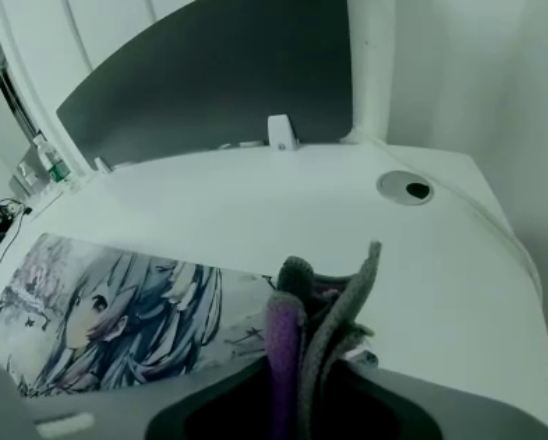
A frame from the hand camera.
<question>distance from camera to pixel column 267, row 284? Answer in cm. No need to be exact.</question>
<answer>17 cm.</answer>
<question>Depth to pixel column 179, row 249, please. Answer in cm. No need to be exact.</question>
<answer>23 cm.</answer>
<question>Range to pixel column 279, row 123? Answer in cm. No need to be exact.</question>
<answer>33 cm.</answer>
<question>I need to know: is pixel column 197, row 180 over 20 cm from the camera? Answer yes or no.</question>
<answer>Yes.</answer>
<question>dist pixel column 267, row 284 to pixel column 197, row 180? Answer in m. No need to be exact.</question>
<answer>0.25 m.</answer>
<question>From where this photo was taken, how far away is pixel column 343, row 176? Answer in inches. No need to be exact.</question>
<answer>10 in.</answer>
